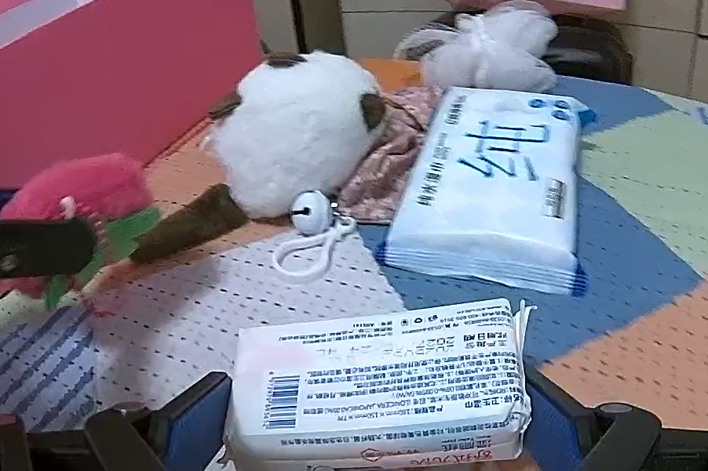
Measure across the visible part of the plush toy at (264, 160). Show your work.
Physical size ≈ 12.2 cm
Opposite edges: (174, 253), (358, 65)
Size in pixels = √((358 - 174)² + (253 - 65)²) = 263 px
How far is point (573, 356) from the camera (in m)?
0.195
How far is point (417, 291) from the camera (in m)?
0.229
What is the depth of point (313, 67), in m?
0.248
